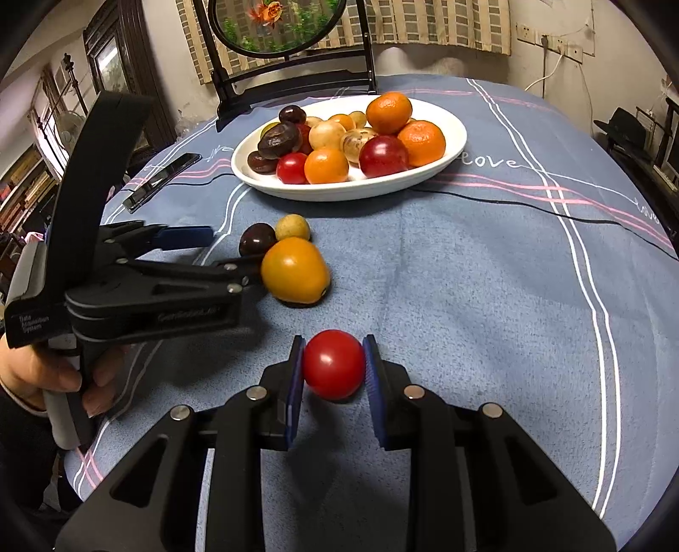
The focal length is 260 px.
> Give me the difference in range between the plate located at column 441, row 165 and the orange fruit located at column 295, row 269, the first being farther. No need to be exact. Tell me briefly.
The plate located at column 441, row 165 is 4 cm farther back.
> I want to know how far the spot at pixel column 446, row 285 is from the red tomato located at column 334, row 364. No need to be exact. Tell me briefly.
9 cm or so.
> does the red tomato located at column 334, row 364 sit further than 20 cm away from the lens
no
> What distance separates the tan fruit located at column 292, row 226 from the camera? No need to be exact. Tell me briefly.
17 cm from the camera.
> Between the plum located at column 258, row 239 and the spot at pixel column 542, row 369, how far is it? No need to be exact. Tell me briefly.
I'd say 20 cm.
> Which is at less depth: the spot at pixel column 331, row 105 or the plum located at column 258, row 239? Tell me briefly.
Going with the plum located at column 258, row 239.
